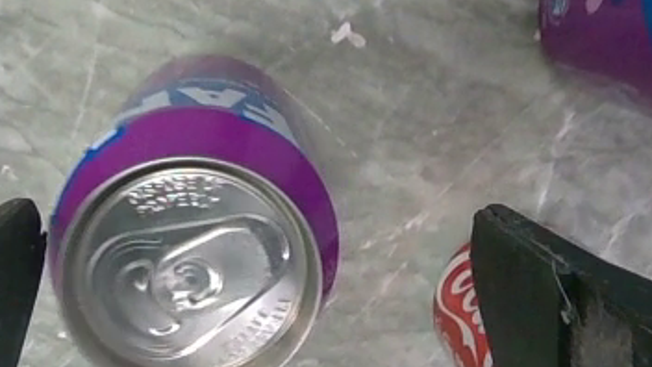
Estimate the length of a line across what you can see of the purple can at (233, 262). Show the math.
Actual size ≈ 5.9 cm
Endpoints: (92, 148), (311, 325)
Apparent size = √((311 - 92)² + (325 - 148)²) = 282 px
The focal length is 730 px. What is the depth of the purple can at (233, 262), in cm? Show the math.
Distance = focal length · actual size / apparent size = 730 · 5.9 / 282 = 15.3 cm
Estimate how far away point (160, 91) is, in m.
0.177
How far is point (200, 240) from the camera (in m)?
0.146
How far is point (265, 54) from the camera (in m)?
0.254
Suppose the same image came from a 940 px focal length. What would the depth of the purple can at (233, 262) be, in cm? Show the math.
Distance = focal length · actual size / apparent size = 940 · 5.9 / 282 = 19.7 cm
